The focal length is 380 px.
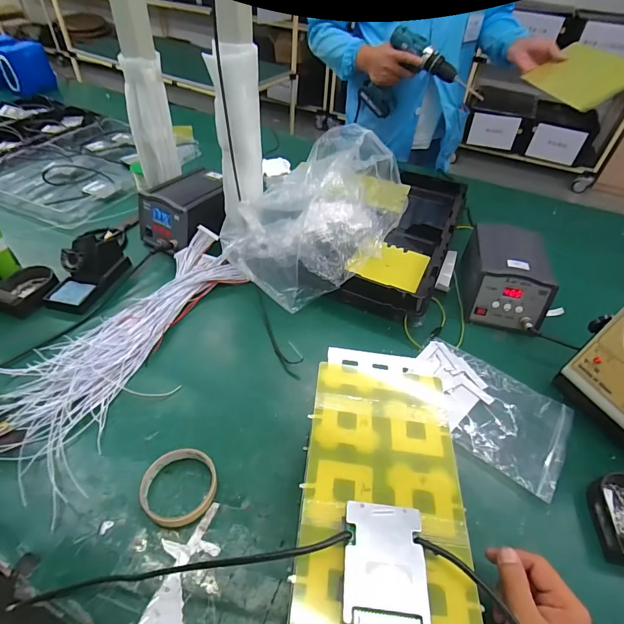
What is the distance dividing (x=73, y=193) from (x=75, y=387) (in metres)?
0.620

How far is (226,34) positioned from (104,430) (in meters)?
0.569

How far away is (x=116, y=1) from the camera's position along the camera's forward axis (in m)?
0.600

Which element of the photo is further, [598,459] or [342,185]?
[342,185]

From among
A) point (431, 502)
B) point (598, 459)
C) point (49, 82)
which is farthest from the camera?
point (49, 82)

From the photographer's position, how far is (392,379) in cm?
42.7

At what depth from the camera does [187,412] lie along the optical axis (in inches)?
21.17

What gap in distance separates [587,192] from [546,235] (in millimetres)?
1807

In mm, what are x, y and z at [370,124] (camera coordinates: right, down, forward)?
(168, -536, 1100)

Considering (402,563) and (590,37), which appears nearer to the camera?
(402,563)

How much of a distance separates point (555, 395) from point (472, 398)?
0.445ft

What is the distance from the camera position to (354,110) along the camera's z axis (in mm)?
1097

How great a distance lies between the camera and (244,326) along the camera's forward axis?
712mm

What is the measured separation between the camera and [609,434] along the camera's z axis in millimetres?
535

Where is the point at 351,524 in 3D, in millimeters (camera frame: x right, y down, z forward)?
(32, 170, 307)

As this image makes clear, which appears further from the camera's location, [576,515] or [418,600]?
[576,515]

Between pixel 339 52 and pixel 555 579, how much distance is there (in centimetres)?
116.8

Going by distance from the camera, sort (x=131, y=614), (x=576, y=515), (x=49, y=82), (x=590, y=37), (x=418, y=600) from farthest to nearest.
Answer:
(x=590, y=37)
(x=49, y=82)
(x=576, y=515)
(x=131, y=614)
(x=418, y=600)

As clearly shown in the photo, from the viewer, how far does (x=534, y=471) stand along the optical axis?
494mm

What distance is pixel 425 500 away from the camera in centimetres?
33.5

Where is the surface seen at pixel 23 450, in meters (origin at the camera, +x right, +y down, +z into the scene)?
(-0.354, 0.169, 0.471)

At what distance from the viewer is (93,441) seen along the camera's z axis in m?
0.490

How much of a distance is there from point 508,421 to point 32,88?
5.943ft
